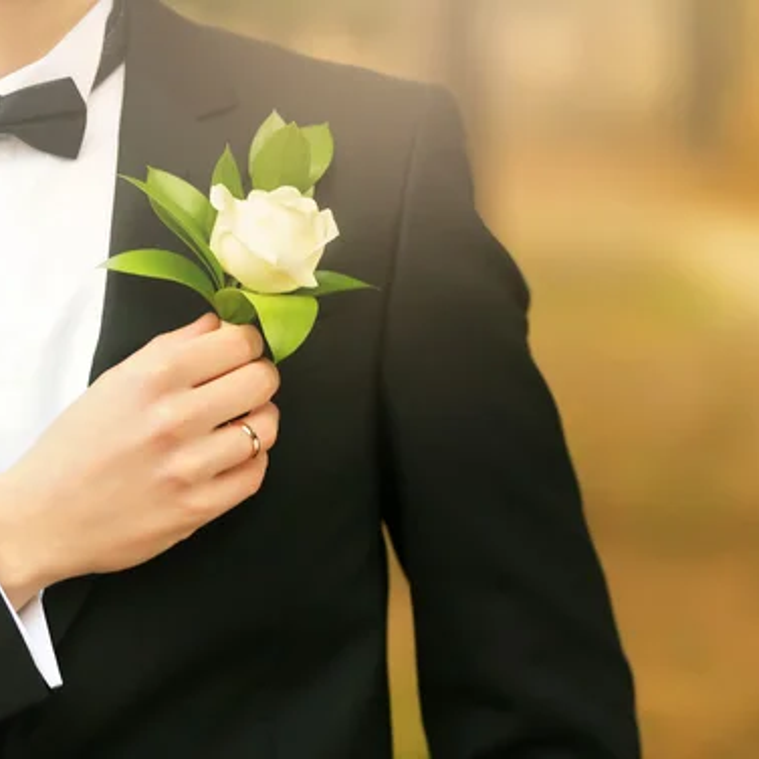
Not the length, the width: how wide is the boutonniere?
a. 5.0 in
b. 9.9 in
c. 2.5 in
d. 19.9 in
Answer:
a
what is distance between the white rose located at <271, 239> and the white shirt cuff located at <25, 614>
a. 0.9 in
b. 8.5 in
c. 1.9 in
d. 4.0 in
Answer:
b
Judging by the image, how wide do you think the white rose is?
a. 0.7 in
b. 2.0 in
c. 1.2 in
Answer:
b
